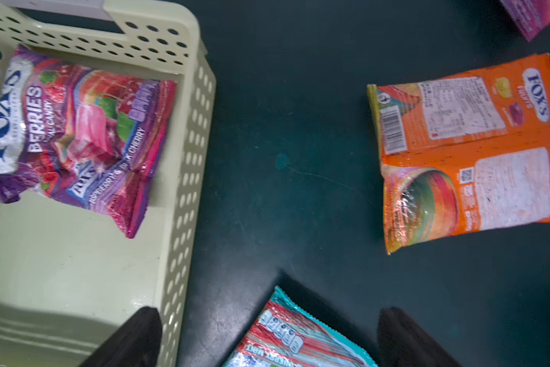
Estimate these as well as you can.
Q: To grab the orange bag @ 479,168, do I steer left or right? Tell me briefly.
A: Easy: right.
Q: What about the basket @ 13,284, within 8 in of the jaw tips? Write 1 for yes and 0 for no.
A: 0
Q: If the end effector travels 10 in straight along where it's pointed, does it stop short of the orange bag @ 479,168? Write 1 for yes and 0 for no.
A: 0
